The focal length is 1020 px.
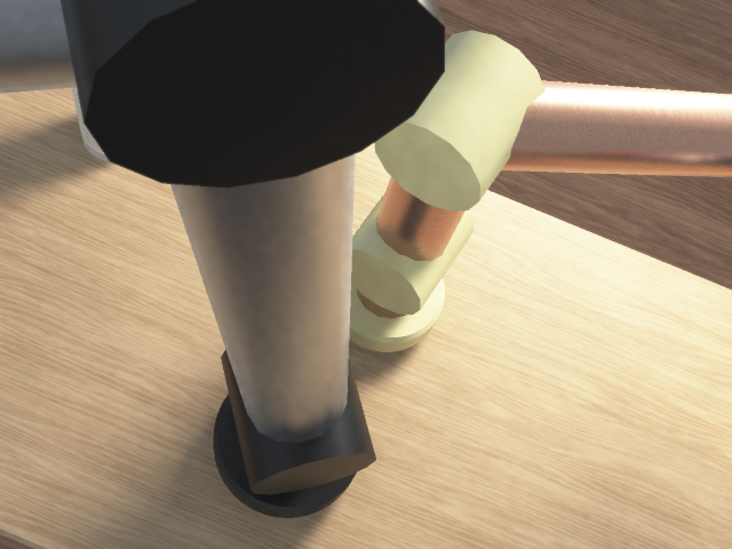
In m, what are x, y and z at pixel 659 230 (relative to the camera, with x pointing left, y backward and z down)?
(-0.602, -2.092, -0.090)

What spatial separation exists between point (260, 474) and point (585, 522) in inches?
13.61

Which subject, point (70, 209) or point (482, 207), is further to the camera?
point (482, 207)

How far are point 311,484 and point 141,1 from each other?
0.655 meters

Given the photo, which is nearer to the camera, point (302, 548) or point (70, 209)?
point (302, 548)

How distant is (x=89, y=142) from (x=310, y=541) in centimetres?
44.6

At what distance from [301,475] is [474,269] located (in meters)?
0.335

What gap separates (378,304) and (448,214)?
6.59 inches

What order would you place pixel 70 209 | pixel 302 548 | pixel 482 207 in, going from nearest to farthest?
1. pixel 302 548
2. pixel 70 209
3. pixel 482 207

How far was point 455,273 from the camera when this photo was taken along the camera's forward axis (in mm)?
1047

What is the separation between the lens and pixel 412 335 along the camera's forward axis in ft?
3.207

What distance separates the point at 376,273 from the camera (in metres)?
0.872

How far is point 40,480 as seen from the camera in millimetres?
910

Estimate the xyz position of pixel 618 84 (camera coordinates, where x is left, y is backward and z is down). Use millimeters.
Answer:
(-551, -2225, -416)

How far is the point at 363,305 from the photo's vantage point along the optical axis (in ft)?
3.219

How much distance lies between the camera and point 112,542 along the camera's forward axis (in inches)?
35.33

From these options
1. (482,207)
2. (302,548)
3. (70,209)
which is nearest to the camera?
(302,548)

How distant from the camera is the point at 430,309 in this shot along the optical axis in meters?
0.989

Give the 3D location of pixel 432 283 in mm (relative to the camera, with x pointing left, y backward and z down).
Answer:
(-57, -874, 7)

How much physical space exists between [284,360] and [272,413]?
0.428 ft

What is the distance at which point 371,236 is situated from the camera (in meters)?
0.862

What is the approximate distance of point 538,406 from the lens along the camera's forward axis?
1.002m
